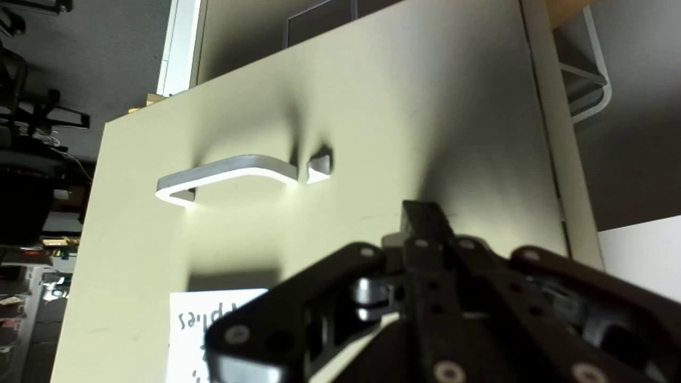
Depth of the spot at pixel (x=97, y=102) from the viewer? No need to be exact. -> ~258 centimetres.
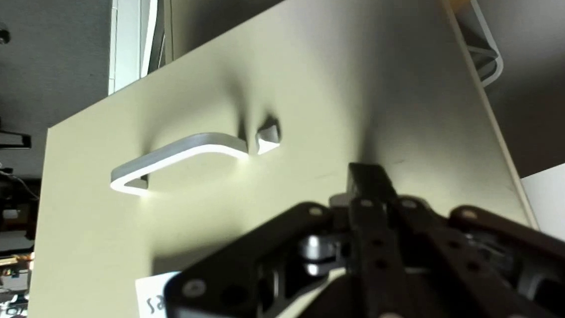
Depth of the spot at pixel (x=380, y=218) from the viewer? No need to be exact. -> ~11 centimetres.
